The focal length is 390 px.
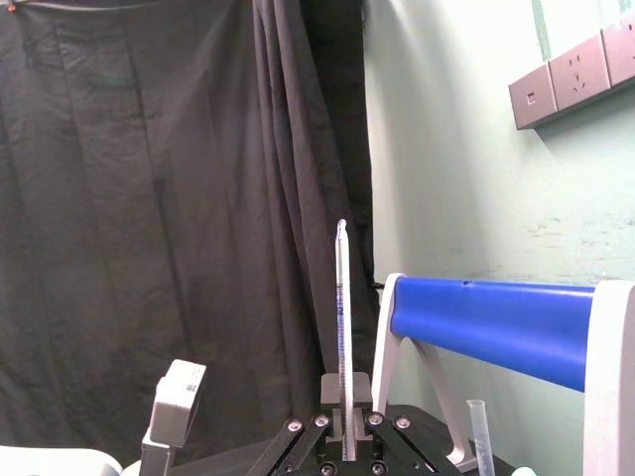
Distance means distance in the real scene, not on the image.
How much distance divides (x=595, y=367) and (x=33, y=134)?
136.5 cm

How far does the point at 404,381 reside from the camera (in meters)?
1.27

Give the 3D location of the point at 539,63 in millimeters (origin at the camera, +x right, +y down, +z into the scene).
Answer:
(386, -320, 686)

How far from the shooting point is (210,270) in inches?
44.89

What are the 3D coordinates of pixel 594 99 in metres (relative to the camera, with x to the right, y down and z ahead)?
(0.414, -0.220, 0.586)

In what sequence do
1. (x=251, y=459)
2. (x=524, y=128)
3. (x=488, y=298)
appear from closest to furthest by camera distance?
(x=488, y=298) → (x=251, y=459) → (x=524, y=128)

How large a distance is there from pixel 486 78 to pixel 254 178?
2.134ft

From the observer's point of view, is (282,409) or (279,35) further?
(282,409)

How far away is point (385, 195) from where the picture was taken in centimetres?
128.1

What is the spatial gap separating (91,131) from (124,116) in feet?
0.33

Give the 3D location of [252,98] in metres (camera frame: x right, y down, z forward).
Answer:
(-0.206, -0.436, 1.165)

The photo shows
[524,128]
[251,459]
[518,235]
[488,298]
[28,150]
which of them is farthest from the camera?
[28,150]

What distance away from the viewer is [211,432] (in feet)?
3.71

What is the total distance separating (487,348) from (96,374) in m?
1.13

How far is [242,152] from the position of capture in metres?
1.16

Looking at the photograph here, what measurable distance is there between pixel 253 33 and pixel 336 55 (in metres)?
0.26

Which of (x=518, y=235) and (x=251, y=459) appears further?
(x=518, y=235)

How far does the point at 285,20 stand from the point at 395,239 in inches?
27.61

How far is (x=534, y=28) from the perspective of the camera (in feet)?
2.25

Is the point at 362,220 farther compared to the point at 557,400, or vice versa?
the point at 362,220

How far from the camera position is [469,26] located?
830 millimetres

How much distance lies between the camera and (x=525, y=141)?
2.439 ft

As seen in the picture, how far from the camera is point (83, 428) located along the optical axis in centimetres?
109.4
